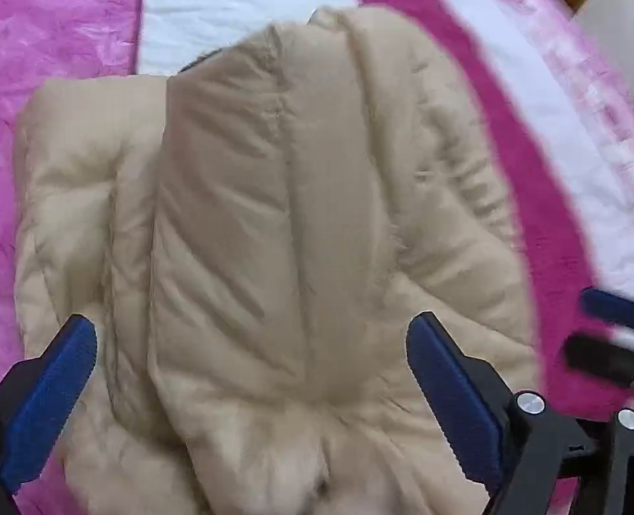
In three-dimensional space, how far apart are pixel 271,73 and the beige quilted puffer jacket @ 273,255, in m? A rough figure will do.
Answer: Roughly 0.05 metres.
What is the direct line distance between pixel 124,12 and pixel 51,406, in m? A rough figure will do.
Answer: About 0.40 metres, straight-line.
Estimate how far from the lens the beige quilted puffer jacket @ 273,255 is. I need it in m. A rough figure will do.
Answer: About 0.12 metres.
How far into the scene is pixel 217,90, counting from the camera, in m? A rough figure will do.
Answer: Pixel 217,90 sits about 0.11 metres away.
